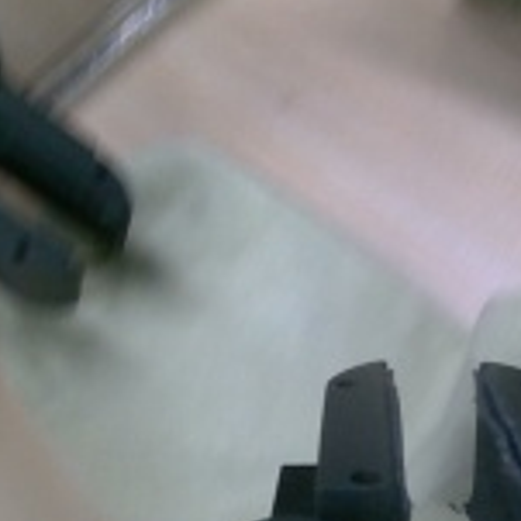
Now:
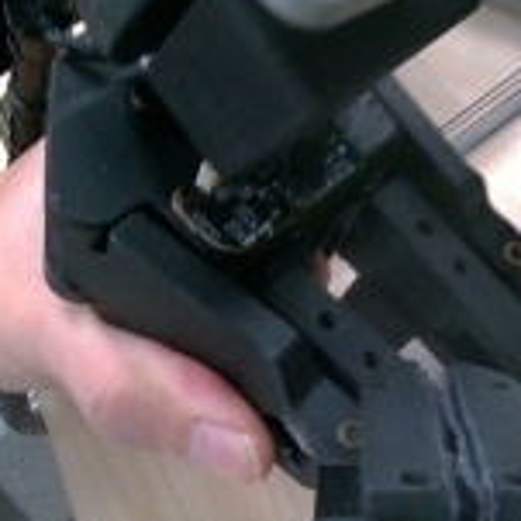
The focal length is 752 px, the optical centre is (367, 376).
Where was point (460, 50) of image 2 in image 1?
out of view
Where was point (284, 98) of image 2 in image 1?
out of view
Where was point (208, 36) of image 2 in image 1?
out of view
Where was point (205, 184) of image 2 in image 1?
out of view
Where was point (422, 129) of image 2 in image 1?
out of view
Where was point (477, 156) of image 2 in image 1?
out of view
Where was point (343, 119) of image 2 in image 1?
out of view
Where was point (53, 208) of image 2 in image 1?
out of view
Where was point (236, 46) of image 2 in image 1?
out of view
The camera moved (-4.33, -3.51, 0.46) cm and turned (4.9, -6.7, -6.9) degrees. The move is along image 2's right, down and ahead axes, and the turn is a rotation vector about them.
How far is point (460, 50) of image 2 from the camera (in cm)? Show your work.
In image 1: out of view, so can't triangulate
Depth: about 28.6 cm
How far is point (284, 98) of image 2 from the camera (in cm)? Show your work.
In image 1: out of view, so can't triangulate
Depth: about 9.5 cm
